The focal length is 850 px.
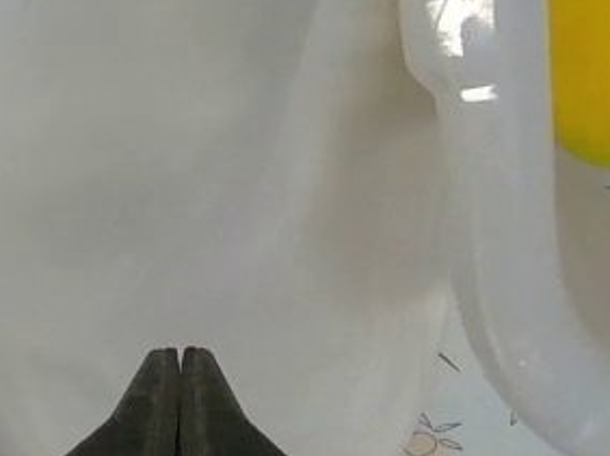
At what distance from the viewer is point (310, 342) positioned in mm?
222

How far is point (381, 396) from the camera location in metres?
0.229

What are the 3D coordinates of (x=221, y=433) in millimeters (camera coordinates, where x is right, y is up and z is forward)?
(-10, -25, 101)

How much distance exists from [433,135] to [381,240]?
2.9 centimetres

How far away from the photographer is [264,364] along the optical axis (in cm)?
22.1

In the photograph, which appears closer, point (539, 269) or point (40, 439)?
point (539, 269)

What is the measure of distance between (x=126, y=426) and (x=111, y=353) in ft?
0.378

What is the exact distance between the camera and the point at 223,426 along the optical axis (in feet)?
0.340

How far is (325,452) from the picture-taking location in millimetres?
231

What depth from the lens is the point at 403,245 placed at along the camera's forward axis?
0.220 meters

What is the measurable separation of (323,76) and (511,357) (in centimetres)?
10.6

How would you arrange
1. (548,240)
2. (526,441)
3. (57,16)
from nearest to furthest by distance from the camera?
(548,240) → (57,16) → (526,441)

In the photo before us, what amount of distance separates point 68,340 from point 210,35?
8.4 centimetres

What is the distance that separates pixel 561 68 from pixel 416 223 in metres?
0.090

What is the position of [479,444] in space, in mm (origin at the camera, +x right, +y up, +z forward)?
(47, -59, 238)

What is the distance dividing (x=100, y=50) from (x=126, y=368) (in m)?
0.080

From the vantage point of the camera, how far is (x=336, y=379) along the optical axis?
0.741ft

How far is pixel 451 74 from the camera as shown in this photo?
0.334 ft

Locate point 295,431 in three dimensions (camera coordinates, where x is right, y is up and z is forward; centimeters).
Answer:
(-0.3, -5.5, 22.8)

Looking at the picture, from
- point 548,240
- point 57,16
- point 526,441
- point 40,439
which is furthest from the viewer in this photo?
point 526,441

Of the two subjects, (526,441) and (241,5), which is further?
(526,441)

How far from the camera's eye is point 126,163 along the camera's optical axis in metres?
0.203

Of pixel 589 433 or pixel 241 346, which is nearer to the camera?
pixel 589 433
